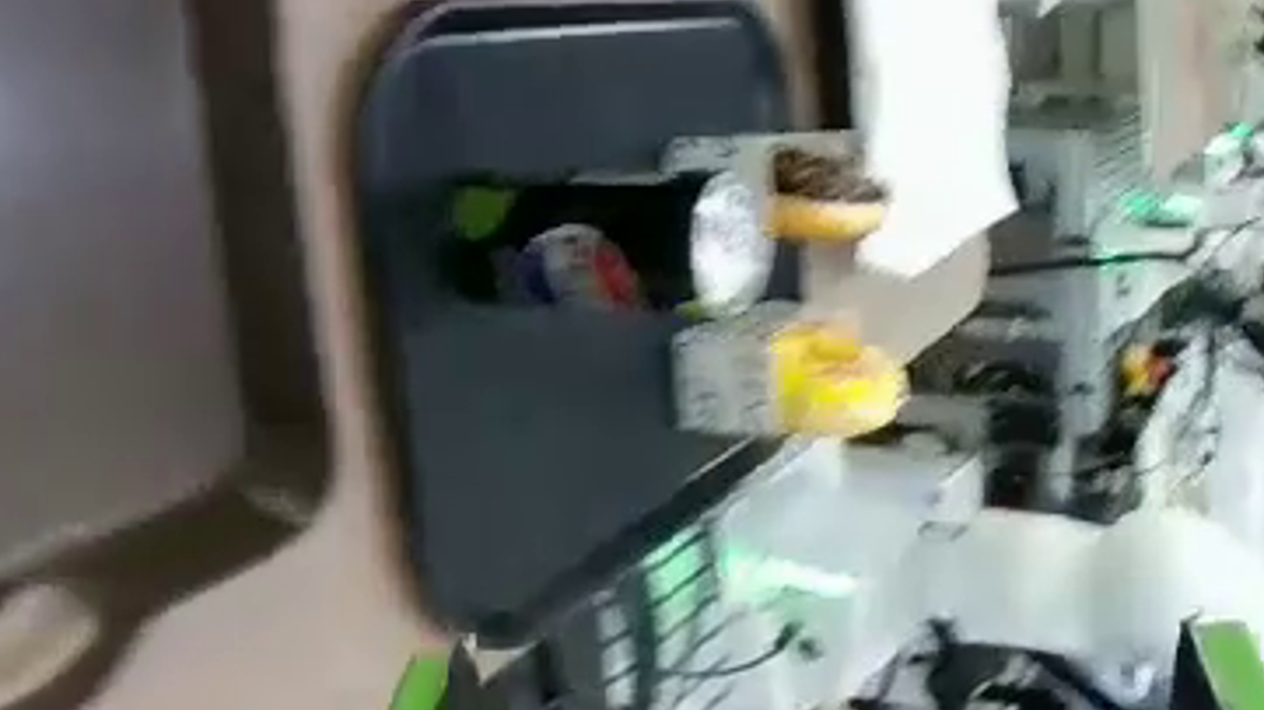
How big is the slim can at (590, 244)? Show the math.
True span ≈ 13.0 cm
Opposite edges: (446, 244), (772, 244)
Span in the image = 772 − 446 = 326 px
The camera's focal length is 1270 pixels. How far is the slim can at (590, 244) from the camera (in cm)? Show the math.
Distance = focal length × true span ÷ span in the image = 1270 × 13.0 ÷ 326 = 50.6 cm
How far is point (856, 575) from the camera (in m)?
1.077
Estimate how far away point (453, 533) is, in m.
0.483
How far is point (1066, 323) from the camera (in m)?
3.089
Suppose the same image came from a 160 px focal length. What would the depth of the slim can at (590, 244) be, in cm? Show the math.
Distance = focal length × true span ÷ span in the image = 160 × 13.0 ÷ 326 = 6.4 cm
